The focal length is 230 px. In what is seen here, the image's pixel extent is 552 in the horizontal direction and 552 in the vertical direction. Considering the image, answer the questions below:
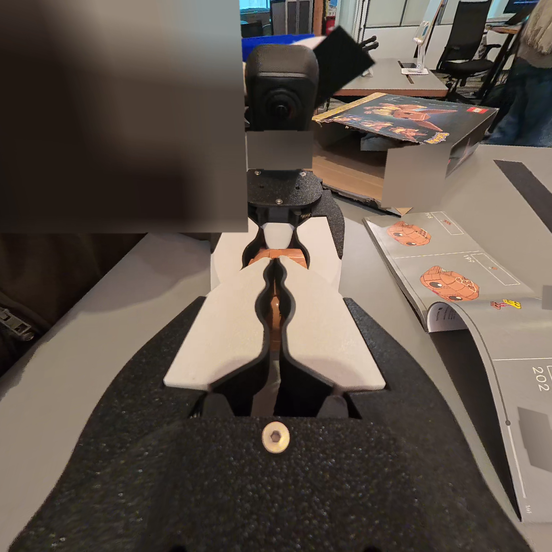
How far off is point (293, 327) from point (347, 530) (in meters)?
0.05

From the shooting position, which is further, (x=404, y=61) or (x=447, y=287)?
(x=404, y=61)

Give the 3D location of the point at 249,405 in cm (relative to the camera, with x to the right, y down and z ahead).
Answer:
(-2.2, 10.8, 19.3)

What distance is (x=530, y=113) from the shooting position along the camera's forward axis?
1.45 metres

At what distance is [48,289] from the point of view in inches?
9.51

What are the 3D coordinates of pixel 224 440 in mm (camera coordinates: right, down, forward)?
(-11, 35, 49)

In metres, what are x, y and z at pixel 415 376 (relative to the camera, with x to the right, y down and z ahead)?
(0.041, 0.029, 0.067)

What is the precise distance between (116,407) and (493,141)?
98.09 inches

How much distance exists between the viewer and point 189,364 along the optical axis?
69mm

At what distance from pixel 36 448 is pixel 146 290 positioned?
0.515ft

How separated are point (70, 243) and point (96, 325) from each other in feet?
0.31

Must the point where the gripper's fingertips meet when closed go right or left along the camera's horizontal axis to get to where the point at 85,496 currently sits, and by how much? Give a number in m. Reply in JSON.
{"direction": "left", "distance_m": 0.034}

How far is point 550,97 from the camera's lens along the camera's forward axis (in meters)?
1.34

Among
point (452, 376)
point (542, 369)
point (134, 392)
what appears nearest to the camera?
point (134, 392)

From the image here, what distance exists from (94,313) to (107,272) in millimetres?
68

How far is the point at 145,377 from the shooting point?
2.55 inches

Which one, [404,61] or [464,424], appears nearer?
[464,424]

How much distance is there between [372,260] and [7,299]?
380 millimetres

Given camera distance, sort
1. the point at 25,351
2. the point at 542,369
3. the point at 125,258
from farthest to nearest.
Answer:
1. the point at 125,258
2. the point at 25,351
3. the point at 542,369

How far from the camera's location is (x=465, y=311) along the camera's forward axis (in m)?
0.19

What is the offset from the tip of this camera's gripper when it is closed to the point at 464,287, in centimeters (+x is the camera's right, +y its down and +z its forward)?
(20.7, 2.2, 10.9)

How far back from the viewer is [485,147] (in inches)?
20.07

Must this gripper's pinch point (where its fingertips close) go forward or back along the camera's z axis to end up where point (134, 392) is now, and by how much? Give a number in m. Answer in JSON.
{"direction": "back", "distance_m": 0.083}

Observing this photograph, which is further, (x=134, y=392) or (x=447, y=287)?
(x=447, y=287)

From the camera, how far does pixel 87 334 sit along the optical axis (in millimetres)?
244

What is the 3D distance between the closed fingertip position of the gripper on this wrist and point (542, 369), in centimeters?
20.2

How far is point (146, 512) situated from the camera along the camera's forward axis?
4.0 cm
